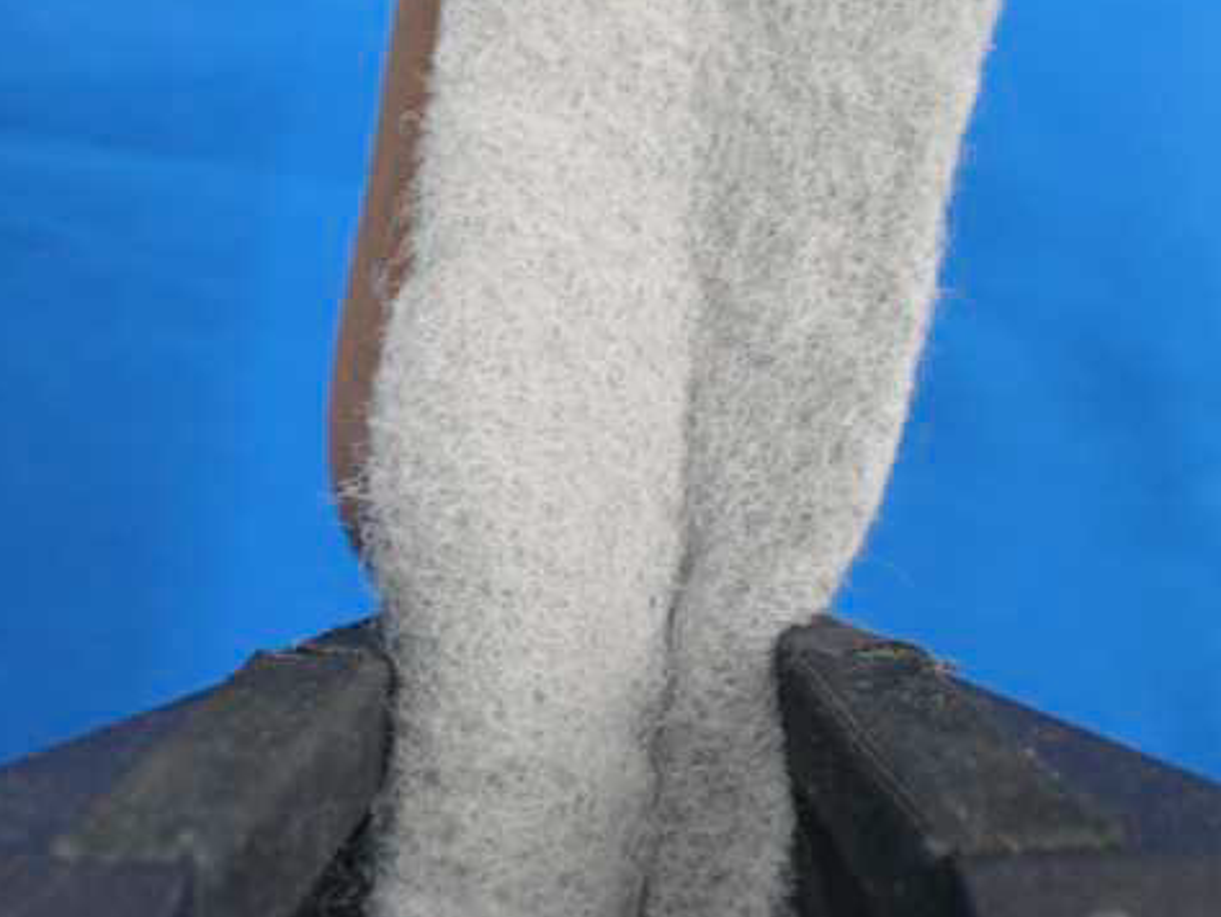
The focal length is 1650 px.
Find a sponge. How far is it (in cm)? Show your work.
Location: (660, 310)
Opposite edges: (373, 390), (882, 487)
Apparent span = sqrt((882 - 373)^2 + (487 - 390)^2) = 518 px
Real span ≈ 3.9 cm
Distance = focal length * real span / apparent span = 1650 * 3.9 / 518 = 12.4 cm
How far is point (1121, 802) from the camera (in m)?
0.100
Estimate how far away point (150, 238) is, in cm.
31.0
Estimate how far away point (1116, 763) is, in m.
0.109
